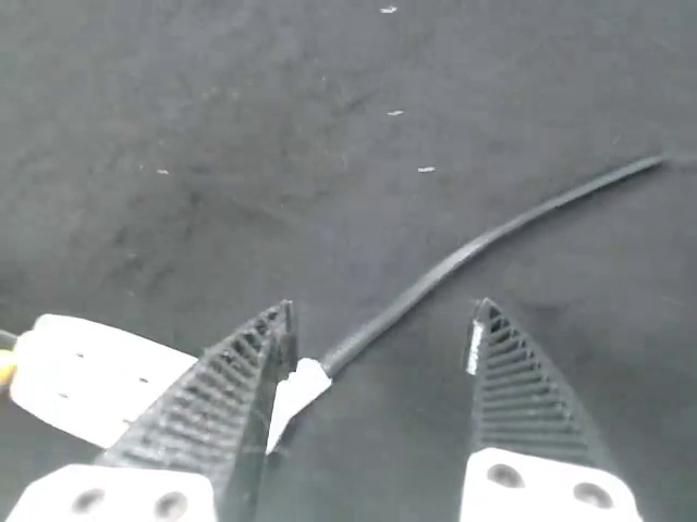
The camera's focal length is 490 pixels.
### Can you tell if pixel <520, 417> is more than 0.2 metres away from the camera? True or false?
false

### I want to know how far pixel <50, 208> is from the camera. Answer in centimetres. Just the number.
18.2

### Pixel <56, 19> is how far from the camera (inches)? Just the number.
7.9

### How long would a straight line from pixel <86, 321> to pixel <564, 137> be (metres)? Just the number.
0.172

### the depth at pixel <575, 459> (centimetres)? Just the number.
8.4

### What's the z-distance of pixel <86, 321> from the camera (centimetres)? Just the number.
17.1

